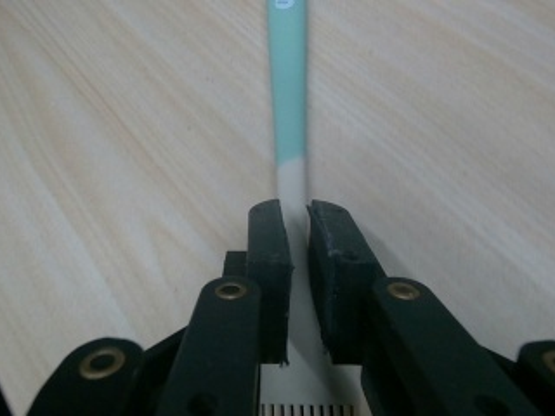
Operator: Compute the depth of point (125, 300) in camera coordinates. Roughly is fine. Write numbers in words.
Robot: twelve centimetres
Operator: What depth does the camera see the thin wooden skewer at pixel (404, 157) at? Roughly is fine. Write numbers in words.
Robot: not in this picture
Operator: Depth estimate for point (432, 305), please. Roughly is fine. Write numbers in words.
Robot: seven centimetres
